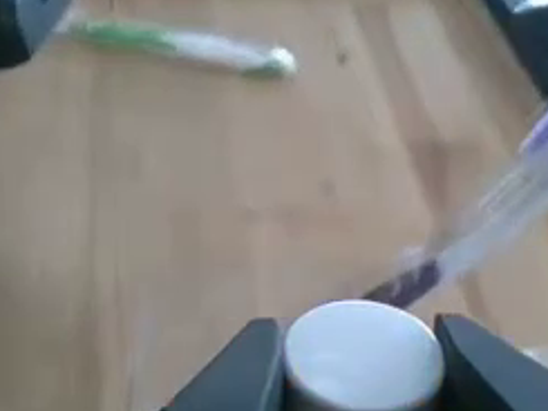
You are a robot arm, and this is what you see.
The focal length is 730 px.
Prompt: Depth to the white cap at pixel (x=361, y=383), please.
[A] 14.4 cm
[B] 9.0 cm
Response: B

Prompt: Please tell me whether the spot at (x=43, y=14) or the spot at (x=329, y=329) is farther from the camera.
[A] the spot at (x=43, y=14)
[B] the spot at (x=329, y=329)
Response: A

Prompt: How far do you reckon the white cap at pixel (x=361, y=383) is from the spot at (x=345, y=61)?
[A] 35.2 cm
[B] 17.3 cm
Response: A

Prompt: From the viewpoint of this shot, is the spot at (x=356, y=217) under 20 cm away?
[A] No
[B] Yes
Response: A

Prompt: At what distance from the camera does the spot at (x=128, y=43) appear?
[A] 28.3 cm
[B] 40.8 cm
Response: B

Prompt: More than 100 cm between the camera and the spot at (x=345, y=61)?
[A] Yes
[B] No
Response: B

